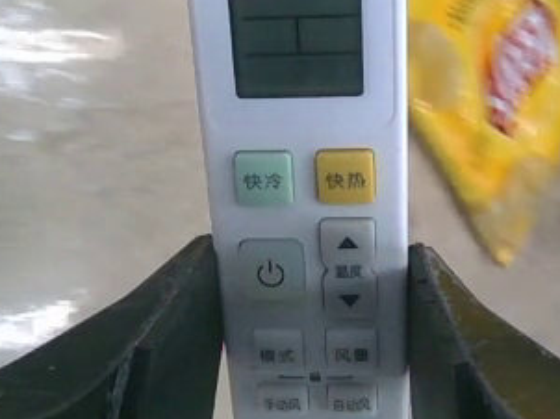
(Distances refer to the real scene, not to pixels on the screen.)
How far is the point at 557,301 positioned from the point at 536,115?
16.3 centimetres

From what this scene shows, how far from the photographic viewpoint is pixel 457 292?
0.112m

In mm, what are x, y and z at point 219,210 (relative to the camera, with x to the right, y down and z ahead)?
(-10, 0, 130)

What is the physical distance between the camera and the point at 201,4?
0.368 ft

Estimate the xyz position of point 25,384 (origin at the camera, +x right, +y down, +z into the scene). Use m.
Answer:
(-0.026, 0.018, 0.080)

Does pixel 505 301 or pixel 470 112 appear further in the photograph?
pixel 505 301

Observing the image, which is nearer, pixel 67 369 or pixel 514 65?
pixel 67 369

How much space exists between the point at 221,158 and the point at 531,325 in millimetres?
429

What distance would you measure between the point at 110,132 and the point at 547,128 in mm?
289

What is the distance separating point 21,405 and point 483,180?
14.29 inches

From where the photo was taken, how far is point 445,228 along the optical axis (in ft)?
1.377

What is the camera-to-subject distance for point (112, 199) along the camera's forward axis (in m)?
0.272

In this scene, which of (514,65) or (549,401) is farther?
(514,65)

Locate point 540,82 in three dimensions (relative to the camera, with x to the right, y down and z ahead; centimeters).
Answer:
(16.2, -7.8, 43.1)

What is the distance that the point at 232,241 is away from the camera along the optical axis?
133mm

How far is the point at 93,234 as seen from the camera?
269 millimetres

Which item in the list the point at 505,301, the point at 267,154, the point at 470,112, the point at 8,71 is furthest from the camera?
the point at 505,301

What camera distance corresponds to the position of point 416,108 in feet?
1.190

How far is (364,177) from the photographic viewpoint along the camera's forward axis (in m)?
0.124

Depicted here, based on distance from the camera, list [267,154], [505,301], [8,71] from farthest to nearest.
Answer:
[505,301]
[8,71]
[267,154]

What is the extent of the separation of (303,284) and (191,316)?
0.029 meters

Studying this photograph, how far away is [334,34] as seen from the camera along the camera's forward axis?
11.3 cm
